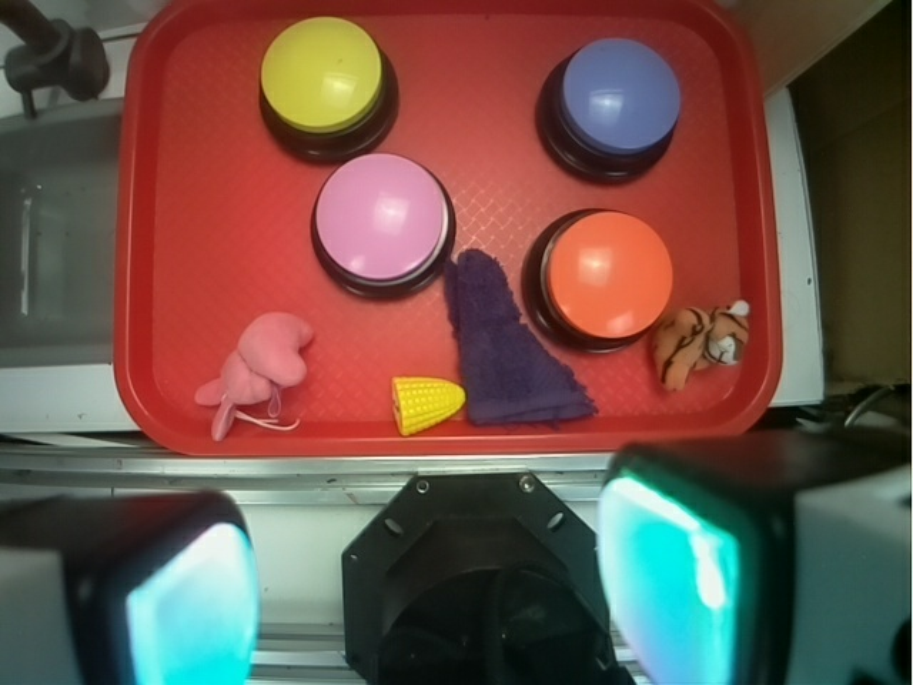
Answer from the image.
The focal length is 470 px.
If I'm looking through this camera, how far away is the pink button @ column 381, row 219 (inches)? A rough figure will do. Maybe 10 inches.
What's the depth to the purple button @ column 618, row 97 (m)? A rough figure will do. 0.26 meters, roughly.
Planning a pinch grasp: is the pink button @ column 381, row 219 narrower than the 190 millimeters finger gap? yes
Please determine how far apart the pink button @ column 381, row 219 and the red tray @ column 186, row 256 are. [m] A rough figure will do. I get 0.13 meters.
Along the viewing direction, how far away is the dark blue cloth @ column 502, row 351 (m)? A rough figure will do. Maybe 0.28 meters.
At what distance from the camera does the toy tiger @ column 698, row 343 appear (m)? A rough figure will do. Approximately 0.27 meters.
